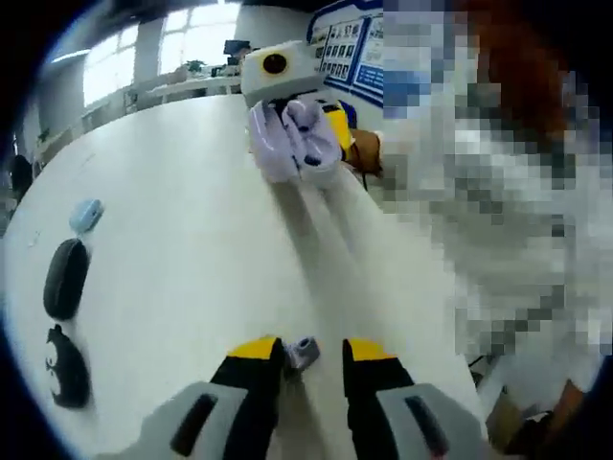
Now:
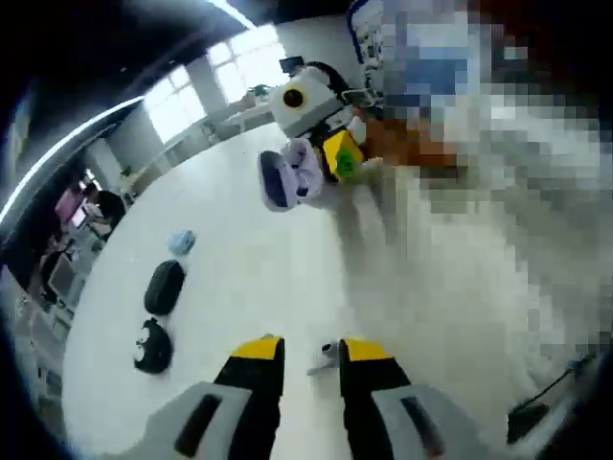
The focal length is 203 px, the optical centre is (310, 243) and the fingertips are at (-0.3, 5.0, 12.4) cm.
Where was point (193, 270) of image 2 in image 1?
[98, 254]
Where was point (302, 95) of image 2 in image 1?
[286, 61]
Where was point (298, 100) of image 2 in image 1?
[280, 65]
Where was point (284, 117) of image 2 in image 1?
[251, 83]
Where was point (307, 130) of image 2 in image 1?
[272, 101]
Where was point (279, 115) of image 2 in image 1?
[245, 80]
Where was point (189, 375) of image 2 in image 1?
[119, 407]
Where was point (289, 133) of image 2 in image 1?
[251, 100]
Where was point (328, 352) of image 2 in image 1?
[302, 350]
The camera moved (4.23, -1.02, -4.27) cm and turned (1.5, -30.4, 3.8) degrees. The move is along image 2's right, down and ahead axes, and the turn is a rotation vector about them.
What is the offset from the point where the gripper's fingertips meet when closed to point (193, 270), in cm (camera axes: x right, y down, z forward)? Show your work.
In image 1: (98, 254)
Lens distortion: too large to triangulate
Depth by eye ≈ 26.0 cm
Right of the camera ≈ -17.1 cm
Down from the camera ≈ 3.9 cm
Offset = (right, down, depth) − fingertips = (-17.1, 3.9, 26.0) − (-0.3, 5.0, 12.4) = (-16.8, -1.1, 13.6) cm
Between the fingers? no
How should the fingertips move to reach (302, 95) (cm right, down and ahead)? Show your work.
In image 1: (286, 61)
Lens distortion: too large to triangulate
Depth by eye ≈ 17.8 cm
Right of the camera ≈ -0.9 cm
Down from the camera ≈ -16.3 cm
Offset = (right, down, depth) − fingertips = (-0.9, -16.3, 17.8) − (-0.3, 5.0, 12.4) = (-0.6, -21.3, 5.4) cm
Between the fingers? no
